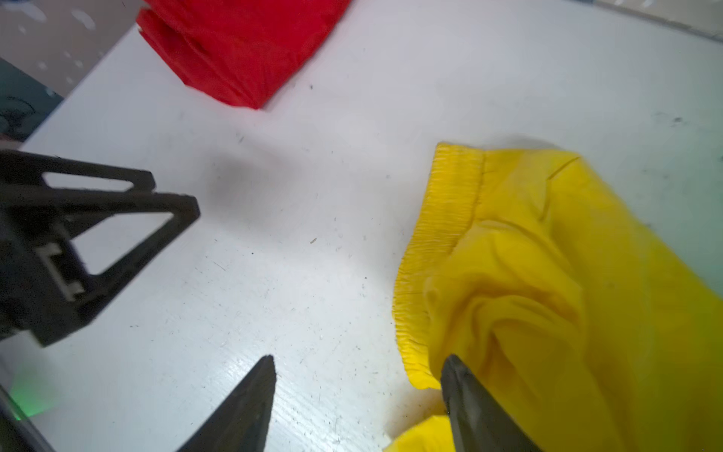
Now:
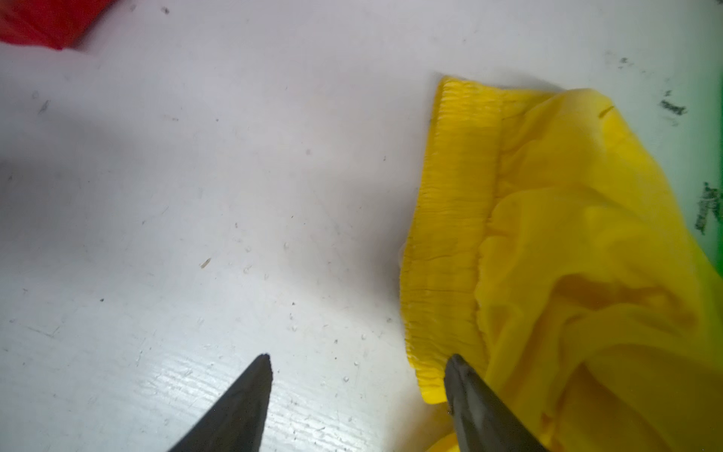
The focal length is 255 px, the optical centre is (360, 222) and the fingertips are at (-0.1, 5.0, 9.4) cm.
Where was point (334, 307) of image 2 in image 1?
[390, 285]
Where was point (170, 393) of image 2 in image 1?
[280, 320]
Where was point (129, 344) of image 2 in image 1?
[263, 283]
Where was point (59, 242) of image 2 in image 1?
[236, 215]
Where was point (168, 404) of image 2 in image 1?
[278, 327]
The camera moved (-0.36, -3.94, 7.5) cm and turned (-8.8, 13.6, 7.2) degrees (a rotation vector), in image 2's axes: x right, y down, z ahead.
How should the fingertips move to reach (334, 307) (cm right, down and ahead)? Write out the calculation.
In image 1: (390, 285)
Lens distortion: small
Without the rotation = (390, 285) rotated by (8.8, -13.6, -7.2) degrees = (334, 244)
Shift in y = 244 - 307 = -63 px
Pixels from centre = 244 - 222 = 22 px
Depth = (focal length * move down - pixels from centre * move ahead) / shift = (255 * (-3.94) - 22 * 7.5) / (-63) = (-1004.7 - 165) / (-63) = -1169.7 / (-63) = 18.6 cm
Right of the camera ≈ -1.9 cm
Down from the camera ≈ 5.9 cm
Offset = (right, down, depth) - fingertips = (-1.9, 5.9, 18.6) - (-0.1, 5.0, 9.4) = (-1.8, 0.9, 9.2) cm
If I closed now, would that point be between the fingertips? no
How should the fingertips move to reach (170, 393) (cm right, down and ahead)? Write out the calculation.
In image 1: (280, 320)
Lens distortion: small
Without the rotation = (280, 320) rotated by (8.8, -13.6, -7.2) degrees = (225, 298)
Shift in y = 298 - 393 = -95 px
Pixels from centre = 298 - 222 = 76 px
Depth = (focal length * move down - pixels from centre * move ahead) / shift = (255 * (-3.94) - 76 * 7.5) / (-95) = (-1004.7 - 570) / (-95) = -1574.7 / (-95) = 16.6 cm
Right of the camera ≈ -12.5 cm
Down from the camera ≈ 10.6 cm
Offset = (right, down, depth) - fingertips = (-12.5, 10.6, 16.6) - (-0.1, 5.0, 9.4) = (-12.4, 5.6, 7.2) cm
If I closed now, would that point be between the fingertips? no
